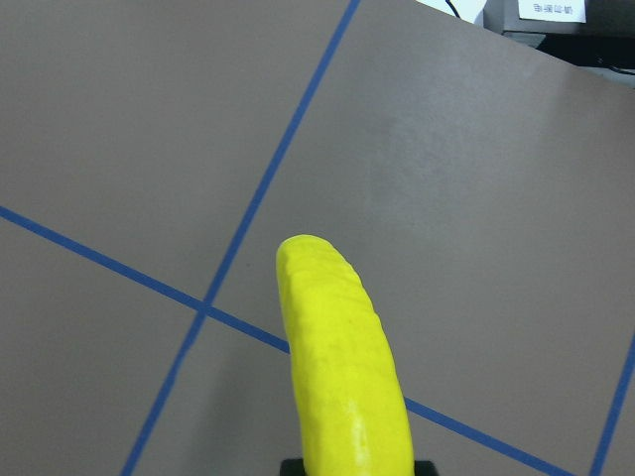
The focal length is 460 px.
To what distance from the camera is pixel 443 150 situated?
482mm

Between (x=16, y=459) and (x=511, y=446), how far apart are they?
47.2cm

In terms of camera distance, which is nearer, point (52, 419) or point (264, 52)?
point (52, 419)

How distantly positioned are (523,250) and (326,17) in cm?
32.8

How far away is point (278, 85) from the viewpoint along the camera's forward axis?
1.623 feet

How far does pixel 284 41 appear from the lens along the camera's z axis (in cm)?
50.3

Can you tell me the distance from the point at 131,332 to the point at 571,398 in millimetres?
433

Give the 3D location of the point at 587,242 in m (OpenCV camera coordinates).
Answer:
(0.275, 0.006, 0.465)

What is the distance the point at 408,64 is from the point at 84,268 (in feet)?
1.316

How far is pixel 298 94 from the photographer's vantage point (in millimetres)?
493

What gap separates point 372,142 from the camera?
0.484m

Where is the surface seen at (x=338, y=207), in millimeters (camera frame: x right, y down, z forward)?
(22, -29, 472)

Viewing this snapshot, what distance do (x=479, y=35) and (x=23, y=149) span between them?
0.508 meters

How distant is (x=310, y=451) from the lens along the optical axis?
0.141 metres

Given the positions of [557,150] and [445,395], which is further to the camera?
[557,150]

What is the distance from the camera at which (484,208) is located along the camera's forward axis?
471 millimetres

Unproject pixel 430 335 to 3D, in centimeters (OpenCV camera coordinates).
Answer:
(11.1, 9.8, 45.1)

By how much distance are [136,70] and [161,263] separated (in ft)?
0.703

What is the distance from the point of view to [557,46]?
22.05 inches

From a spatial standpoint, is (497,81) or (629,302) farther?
(497,81)

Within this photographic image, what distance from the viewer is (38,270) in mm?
464
